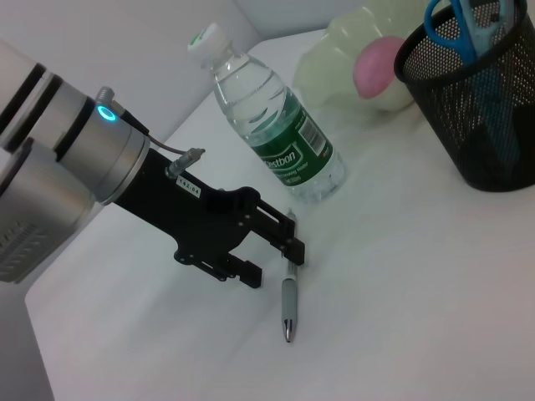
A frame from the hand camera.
**Edge to edge, how wide is the bottle? (Unit: centimetres) Just the number.**
5.9

**the depth at the peach? (Unit: centimetres) Just the number.**
46.1

**Kindly provide the distance between the peach at (378, 68) and the pen at (288, 305). (Unit: centimetres) Just the number.**
22.9

